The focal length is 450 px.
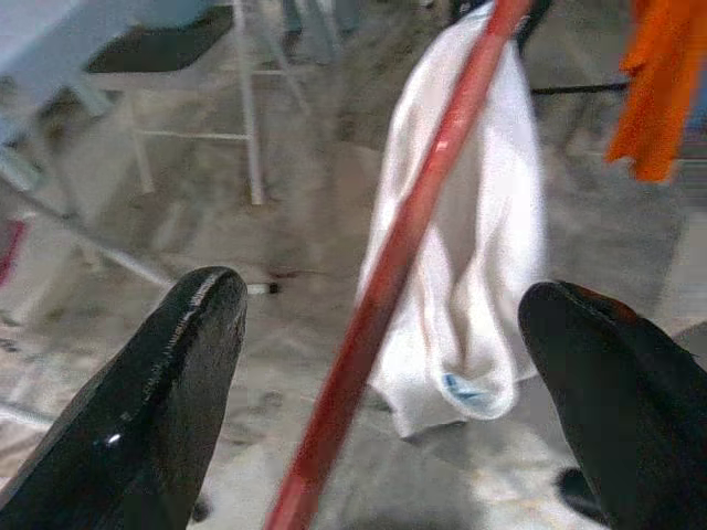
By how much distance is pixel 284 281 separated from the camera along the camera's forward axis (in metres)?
1.067

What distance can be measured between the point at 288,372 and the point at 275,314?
0.144 m

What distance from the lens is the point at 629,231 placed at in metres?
0.905

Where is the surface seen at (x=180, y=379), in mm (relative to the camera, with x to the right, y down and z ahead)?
(-25, 16, 64)

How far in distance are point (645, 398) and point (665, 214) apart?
103.3 centimetres

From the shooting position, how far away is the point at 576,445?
83 mm

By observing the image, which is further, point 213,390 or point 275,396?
point 275,396

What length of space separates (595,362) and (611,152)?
1048mm

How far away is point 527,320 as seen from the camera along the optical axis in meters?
0.093

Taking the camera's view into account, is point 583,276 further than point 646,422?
Yes

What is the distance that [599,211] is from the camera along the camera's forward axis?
94.9 cm

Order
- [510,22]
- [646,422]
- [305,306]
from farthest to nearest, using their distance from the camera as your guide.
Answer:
[305,306]
[510,22]
[646,422]

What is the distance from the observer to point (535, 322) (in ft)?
0.299

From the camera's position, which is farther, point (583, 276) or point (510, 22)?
point (583, 276)

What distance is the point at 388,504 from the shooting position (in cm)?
80.3

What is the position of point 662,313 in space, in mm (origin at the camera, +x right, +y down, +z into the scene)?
(558, 87, 814)

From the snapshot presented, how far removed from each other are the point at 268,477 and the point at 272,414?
0.115 metres

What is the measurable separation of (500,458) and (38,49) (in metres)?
0.879

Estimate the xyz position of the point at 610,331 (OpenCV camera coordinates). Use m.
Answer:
(0.042, 0.011, 0.074)

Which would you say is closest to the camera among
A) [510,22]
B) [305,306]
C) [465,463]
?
[510,22]

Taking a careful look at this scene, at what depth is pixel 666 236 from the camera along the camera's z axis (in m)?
0.880

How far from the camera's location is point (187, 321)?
0.071 m

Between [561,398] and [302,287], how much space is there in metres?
0.975
